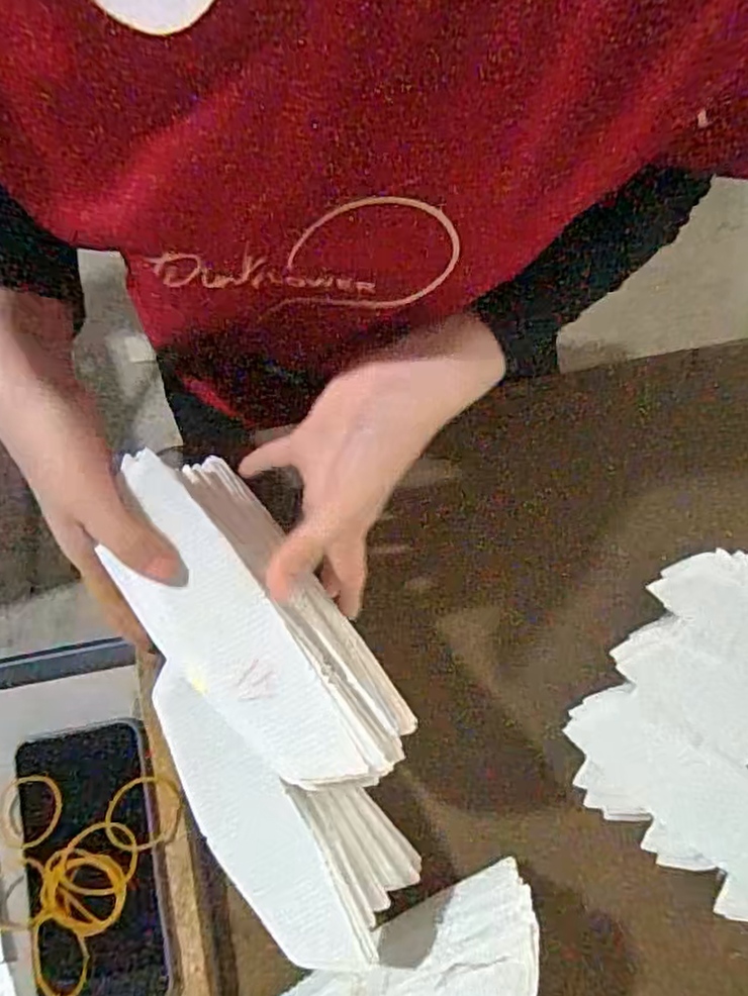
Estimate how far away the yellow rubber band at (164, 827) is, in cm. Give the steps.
Endpoints: (142, 775), (142, 852)
Actual size ≈ 4.6 cm
Apparent size = 852 - 775 = 77 px
Focal length ≈ 670 px
Distance = focal length × actual size / apparent size = 670 × 4.6 / 77 = 40.0 cm
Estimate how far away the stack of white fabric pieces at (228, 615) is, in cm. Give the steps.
Endpoints: (126, 454), (369, 786)
Actual size ≈ 20.4 cm
Apparent size = √((369 - 126)² + (786 - 454)²) = 411 px
Distance = focal length × actual size / apparent size = 670 × 20.4 / 411 = 33.3 cm
